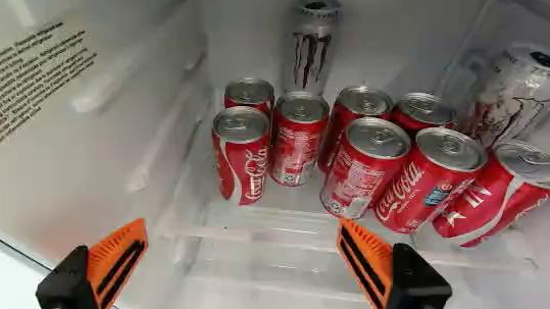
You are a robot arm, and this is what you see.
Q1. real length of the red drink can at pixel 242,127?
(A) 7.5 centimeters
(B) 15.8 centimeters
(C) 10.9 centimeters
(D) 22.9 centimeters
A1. (C) 10.9 centimeters

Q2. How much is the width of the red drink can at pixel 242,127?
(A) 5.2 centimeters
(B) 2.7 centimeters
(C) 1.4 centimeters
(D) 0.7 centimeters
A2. (A) 5.2 centimeters

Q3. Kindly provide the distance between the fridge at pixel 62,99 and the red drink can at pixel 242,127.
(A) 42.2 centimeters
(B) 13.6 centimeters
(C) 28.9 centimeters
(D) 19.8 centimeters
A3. (B) 13.6 centimeters

